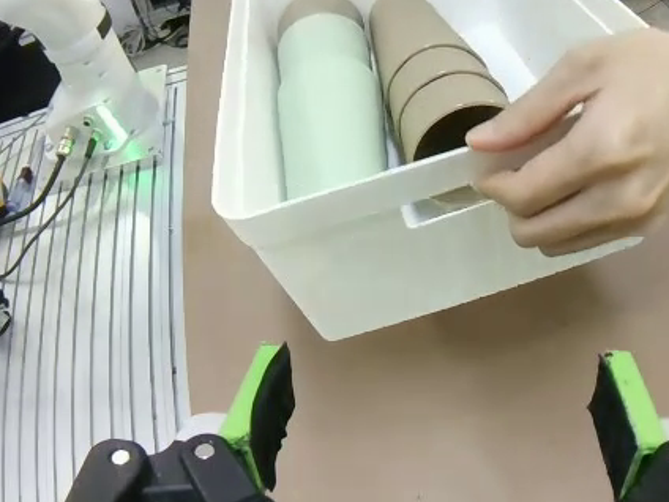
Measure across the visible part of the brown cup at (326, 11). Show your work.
Physical span: about 7.4 cm
Edge pixels: (279, 17), (356, 8)
Apparent span = sqrt((356 - 279)^2 + (17 - 8)^2) = 78 px
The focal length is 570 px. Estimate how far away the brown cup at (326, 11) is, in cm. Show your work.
Depth = focal length * physical span / apparent span = 570 * 7.4 / 78 = 54.1 cm
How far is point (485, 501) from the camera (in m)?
0.391
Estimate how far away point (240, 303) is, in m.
0.523
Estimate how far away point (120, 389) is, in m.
0.610
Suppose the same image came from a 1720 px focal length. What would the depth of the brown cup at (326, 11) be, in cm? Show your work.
Depth = focal length * physical span / apparent span = 1720 * 7.4 / 78 = 163.2 cm
